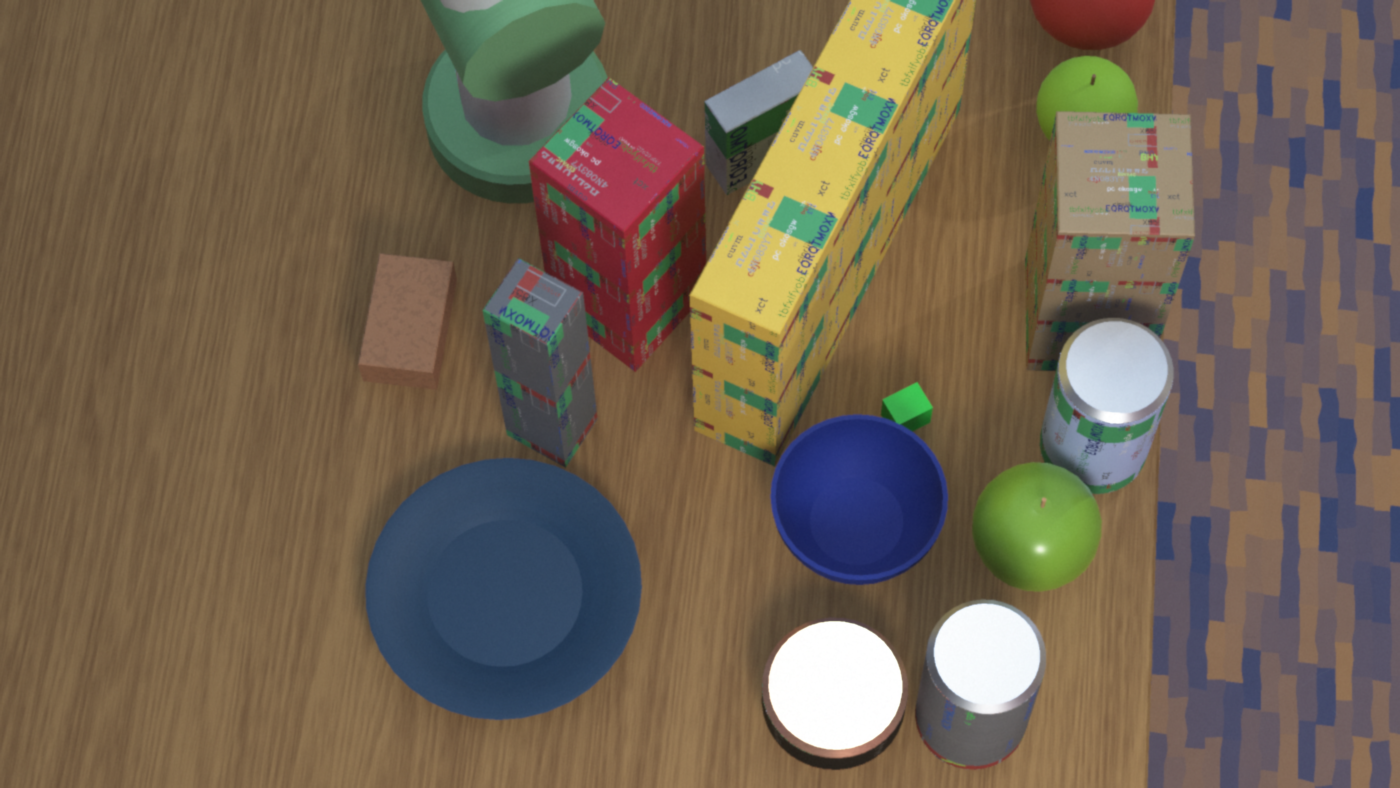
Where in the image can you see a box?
(750,120)

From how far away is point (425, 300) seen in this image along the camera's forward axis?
178.0 cm

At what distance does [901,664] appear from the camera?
1.68 meters

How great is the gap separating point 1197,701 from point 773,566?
31.33 inches

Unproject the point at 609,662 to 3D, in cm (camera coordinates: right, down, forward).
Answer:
(-5.3, 15.9, 170.1)

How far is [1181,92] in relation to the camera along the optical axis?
2.65 m

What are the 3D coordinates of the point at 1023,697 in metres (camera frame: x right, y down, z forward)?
(0.177, 0.167, 1.581)

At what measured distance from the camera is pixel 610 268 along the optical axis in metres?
1.67

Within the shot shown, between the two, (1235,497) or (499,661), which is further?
(1235,497)

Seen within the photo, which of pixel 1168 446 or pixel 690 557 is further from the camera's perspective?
pixel 1168 446

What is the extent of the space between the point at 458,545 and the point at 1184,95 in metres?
1.14

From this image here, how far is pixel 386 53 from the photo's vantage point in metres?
1.88

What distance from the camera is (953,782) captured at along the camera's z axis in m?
1.69

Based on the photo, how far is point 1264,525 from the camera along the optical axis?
8.152 feet

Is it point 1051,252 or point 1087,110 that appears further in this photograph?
point 1087,110

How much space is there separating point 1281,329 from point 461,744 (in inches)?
43.81

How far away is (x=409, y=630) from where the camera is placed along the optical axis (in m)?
1.72

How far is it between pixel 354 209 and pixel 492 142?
10.1cm
